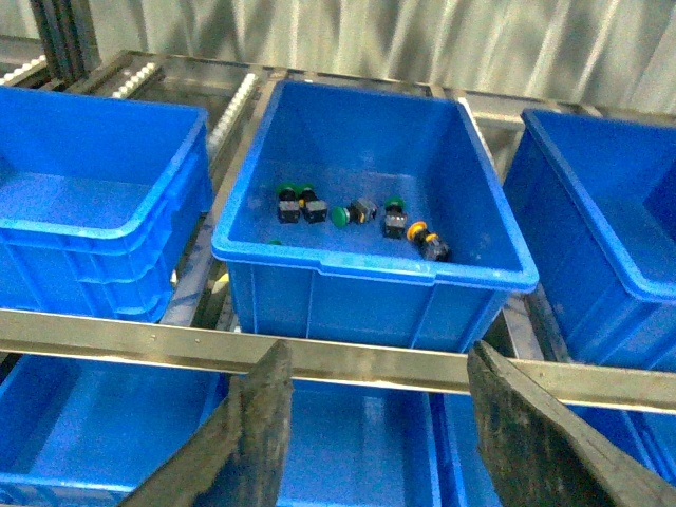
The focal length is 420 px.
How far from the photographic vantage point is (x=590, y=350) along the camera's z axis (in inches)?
21.06

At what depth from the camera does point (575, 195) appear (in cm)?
58.9

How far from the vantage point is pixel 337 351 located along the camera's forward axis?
0.479 m

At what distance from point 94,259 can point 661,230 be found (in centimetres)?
100.4

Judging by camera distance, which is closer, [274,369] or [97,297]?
[274,369]

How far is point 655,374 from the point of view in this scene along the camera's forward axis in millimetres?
493

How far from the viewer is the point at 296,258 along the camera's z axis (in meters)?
0.430

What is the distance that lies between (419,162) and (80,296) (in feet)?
2.165

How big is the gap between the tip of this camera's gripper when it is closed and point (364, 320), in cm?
41.2

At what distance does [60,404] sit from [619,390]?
98.0cm

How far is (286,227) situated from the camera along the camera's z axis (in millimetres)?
736

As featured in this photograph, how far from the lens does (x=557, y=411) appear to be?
74 mm

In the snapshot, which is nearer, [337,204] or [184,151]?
[184,151]

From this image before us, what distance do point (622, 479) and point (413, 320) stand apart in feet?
1.474

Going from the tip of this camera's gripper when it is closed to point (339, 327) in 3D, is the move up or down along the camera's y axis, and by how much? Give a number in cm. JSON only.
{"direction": "down", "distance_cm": 6.3}

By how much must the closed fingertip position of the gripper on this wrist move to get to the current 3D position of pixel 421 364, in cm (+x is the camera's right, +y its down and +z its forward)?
(8.9, 10.1, 38.6)

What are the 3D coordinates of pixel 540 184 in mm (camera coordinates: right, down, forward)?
(336, -125, 696)

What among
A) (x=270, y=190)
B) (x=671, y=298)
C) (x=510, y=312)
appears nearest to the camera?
(x=671, y=298)

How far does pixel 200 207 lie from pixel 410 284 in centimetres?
37.4

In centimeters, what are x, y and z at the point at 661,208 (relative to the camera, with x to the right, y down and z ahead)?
(67.0, -10.5, 86.3)

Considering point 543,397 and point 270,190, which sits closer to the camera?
point 543,397

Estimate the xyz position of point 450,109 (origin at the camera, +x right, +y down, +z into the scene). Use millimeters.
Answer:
(215, -287, 803)

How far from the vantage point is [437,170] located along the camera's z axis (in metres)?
0.840

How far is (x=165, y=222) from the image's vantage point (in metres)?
0.538

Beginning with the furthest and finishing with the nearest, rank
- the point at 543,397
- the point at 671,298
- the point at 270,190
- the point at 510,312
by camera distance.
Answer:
the point at 270,190
the point at 510,312
the point at 671,298
the point at 543,397

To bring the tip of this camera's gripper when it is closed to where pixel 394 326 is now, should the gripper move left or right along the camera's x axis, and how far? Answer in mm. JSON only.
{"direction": "right", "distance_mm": 61}

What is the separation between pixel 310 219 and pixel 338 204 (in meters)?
0.082
